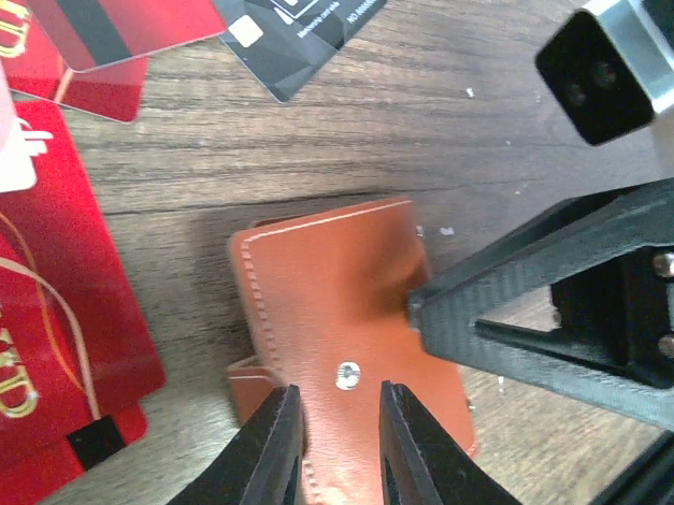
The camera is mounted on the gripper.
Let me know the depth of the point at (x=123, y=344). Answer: approx. 11.6 centimetres
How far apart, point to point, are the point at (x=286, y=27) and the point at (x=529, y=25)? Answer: approx. 17.6 centimetres
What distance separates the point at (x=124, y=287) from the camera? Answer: approx. 11.8 centimetres
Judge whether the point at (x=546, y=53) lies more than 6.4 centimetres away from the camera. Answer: yep
